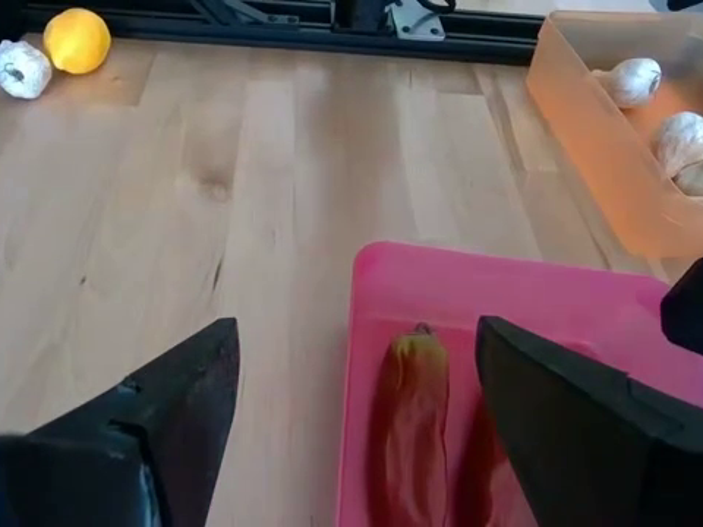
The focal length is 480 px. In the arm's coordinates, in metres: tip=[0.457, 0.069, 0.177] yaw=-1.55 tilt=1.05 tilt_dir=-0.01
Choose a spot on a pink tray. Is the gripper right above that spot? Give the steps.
Pink tray: at (590, 309)
Going straight down, the gripper lands at: (308, 512)
Error right in the picture ≈ 0.169 m
Error up in the picture ≈ 0.106 m
Picture right, in the arm's axes = (cos(yaw), sin(yaw)) = (cos(-1.55), sin(-1.55)) = (0.021, -1.000)
Picture up, in the arm's axes = (-sin(yaw), cos(yaw)) = (1.000, 0.021)
Move = error right × picture right + error up × picture up = 0.169 × (0.021, -1.000) + 0.106 × (1.000, 0.021) = (0.110, -0.167) m
Goal = tip + move = (0.457, 0.069) + (0.110, -0.167) = (0.567, -0.098) m
Distance to move = √(0.110² + (-0.167)²) = 0.200 m
Lined up (within 0.02 m)? 0.200 ≥ 0.02, so no
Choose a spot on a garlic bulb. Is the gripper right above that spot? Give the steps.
Garlic bulb: at (21, 66)
Going straight down, the gripper lands at: (308, 512)
Error right in the picture ≈ -0.247 m
Error up in the picture ≈ 0.326 m
Picture right, in the arm's axes = (cos(yaw), sin(yaw)) = (cos(-1.55), sin(-1.55)) = (0.021, -1.000)
Picture up, in the arm's axes = (-sin(yaw), cos(yaw)) = (1.000, 0.021)
Move = error right × picture right + error up × picture up = -0.247 × (0.021, -1.000) + 0.326 × (1.000, 0.021) = (0.321, 0.254) m
Goal = tip + move = (0.457, 0.069) + (0.321, 0.254) = (0.778, 0.323) m
Distance to move = √(0.321² + 0.254²) = 0.409 m
Lined up (within 0.02 m)? 0.409 ≥ 0.02, so no
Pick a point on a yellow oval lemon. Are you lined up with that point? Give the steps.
Yellow oval lemon: at (76, 37)
Going straight down, the gripper lands at: (308, 512)
Error right in the picture ≈ -0.210 m
Error up in the picture ≈ 0.367 m
Picture right, in the arm's axes = (cos(yaw), sin(yaw)) = (cos(-1.55), sin(-1.55)) = (0.021, -1.000)
Picture up, in the arm's axes = (-sin(yaw), cos(yaw)) = (1.000, 0.021)
Move = error right × picture right + error up × picture up = -0.210 × (0.021, -1.000) + 0.367 × (1.000, 0.021) = (0.363, 0.218) m
Goal = tip + move = (0.457, 0.069) + (0.363, 0.218) = (0.820, 0.287) m
Distance to move = √(0.363² + 0.218²) = 0.423 m
Lined up (within 0.02 m)? 0.423 ≥ 0.02, so no
